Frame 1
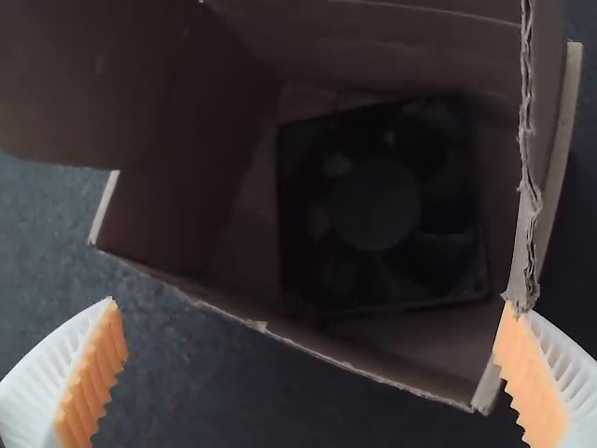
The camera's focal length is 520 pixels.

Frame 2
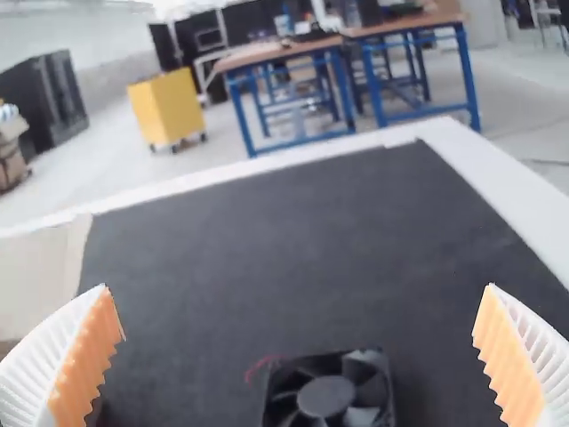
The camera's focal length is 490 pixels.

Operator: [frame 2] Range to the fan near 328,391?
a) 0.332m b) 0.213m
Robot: a
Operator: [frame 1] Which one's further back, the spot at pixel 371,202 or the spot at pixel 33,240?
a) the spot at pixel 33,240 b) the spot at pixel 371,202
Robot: a
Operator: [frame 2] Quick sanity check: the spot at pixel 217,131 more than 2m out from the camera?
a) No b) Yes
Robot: b
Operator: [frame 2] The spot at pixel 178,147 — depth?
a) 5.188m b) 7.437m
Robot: a
